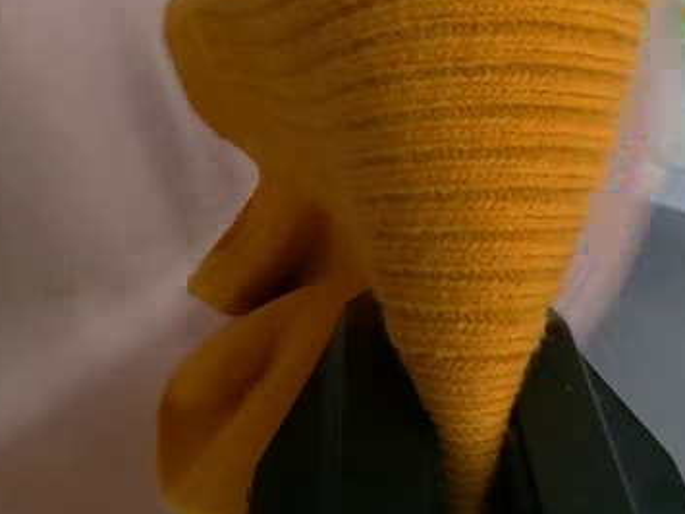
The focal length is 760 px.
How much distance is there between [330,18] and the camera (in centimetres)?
6.0

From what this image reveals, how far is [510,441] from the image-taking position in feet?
0.202

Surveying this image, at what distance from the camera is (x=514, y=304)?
0.061 m

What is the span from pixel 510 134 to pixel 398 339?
20 millimetres

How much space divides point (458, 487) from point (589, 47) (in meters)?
0.037

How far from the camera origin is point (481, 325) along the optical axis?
0.060 meters

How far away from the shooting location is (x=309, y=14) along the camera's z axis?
0.204 ft

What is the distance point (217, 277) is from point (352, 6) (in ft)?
0.292

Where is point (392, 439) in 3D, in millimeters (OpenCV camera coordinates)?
(4, 14, 60)

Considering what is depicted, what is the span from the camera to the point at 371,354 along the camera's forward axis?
0.223 ft

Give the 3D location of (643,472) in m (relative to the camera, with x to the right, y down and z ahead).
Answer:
(0.025, 0.018, 0.061)

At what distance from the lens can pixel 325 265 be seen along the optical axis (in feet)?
0.391

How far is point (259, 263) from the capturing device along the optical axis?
134 millimetres

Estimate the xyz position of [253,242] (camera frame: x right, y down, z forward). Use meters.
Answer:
(-0.016, -0.003, 0.137)

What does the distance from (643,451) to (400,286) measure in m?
0.025

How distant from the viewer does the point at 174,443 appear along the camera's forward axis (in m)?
0.118

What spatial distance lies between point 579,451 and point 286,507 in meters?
0.024
